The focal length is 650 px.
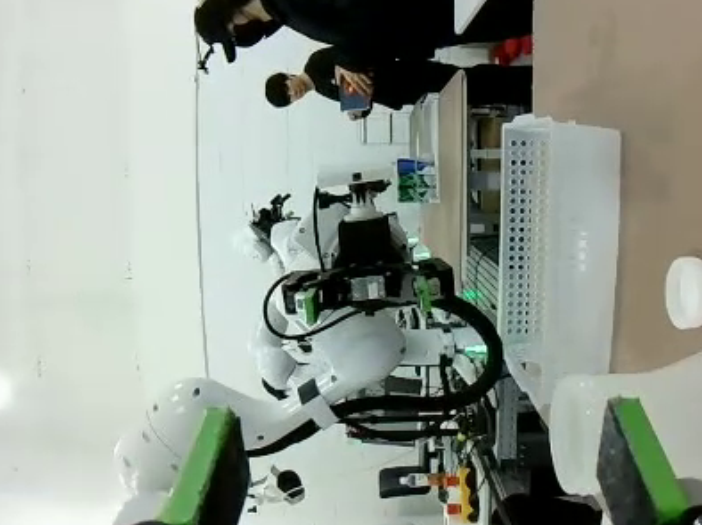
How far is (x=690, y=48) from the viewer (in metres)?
0.422

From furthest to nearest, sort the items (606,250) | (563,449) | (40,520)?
(40,520), (606,250), (563,449)

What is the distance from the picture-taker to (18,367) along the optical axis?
4.789 metres

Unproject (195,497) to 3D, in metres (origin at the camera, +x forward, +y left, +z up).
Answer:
(0.110, 0.029, -0.042)

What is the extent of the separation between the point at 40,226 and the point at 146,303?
1.049 metres

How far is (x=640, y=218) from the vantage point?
0.536 meters

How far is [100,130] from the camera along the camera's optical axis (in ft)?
14.847

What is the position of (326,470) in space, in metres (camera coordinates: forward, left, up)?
(4.235, 0.175, -1.412)

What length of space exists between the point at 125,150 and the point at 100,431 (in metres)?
2.230

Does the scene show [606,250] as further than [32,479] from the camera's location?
No

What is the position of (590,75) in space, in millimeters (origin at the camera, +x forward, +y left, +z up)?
(642, -256, 201)

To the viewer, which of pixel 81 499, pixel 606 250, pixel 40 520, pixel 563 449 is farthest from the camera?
pixel 81 499

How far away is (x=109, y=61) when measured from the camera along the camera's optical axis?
444.1 centimetres

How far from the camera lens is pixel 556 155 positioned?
56.2 centimetres

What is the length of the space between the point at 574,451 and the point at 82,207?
488.8 cm

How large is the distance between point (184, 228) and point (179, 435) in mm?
4054

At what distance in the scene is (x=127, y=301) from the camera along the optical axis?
4.729m

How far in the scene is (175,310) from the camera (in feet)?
15.587

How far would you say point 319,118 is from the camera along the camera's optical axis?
4.524 metres

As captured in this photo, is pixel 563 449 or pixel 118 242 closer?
pixel 563 449

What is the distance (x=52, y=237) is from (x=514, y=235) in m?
4.617

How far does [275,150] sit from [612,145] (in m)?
4.142

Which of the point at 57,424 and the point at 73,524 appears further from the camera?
the point at 57,424
